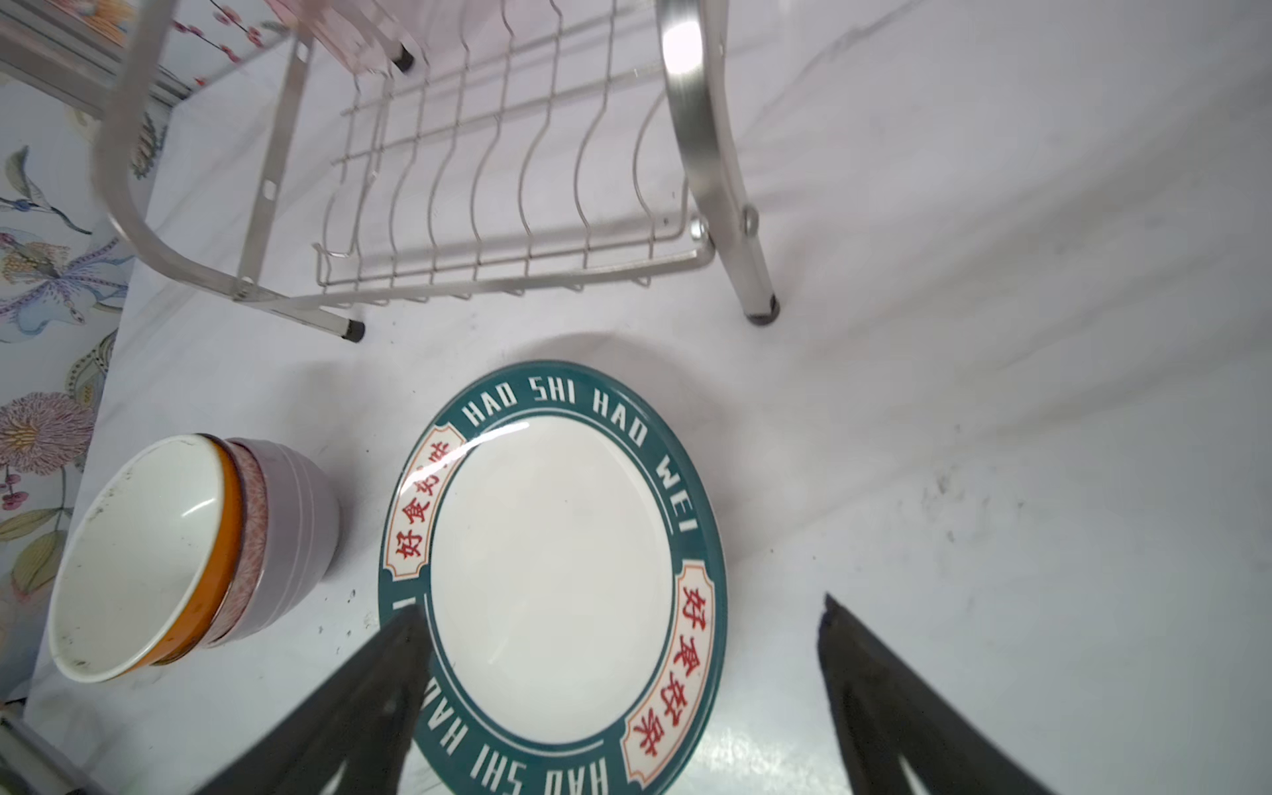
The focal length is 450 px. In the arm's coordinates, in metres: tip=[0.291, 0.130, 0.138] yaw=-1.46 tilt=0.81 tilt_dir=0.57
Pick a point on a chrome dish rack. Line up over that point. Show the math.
Chrome dish rack: at (479, 172)
Spot straight below the gripper: (712, 565)
Error right in the image ≈ -0.157 m
Error up in the image ≈ 0.231 m
Image right, in the arm's axes = (cos(yaw), sin(yaw)) = (cos(-1.46), sin(-1.46)) = (0.111, -0.994)
Image up, in the arm's axes = (-sin(yaw), cos(yaw)) = (0.994, 0.111)
Move = error right × image right + error up × image up = -0.157 × (0.111, -0.994) + 0.231 × (0.994, 0.111) = (0.212, 0.182) m
Target = tip + move = (0.291, 0.130) + (0.212, 0.182) = (0.503, 0.312) m
Length of the move = √(0.212² + 0.182²) = 0.279 m
Already lined up (within 0.02 m)? 0.279 ≥ 0.02, so no
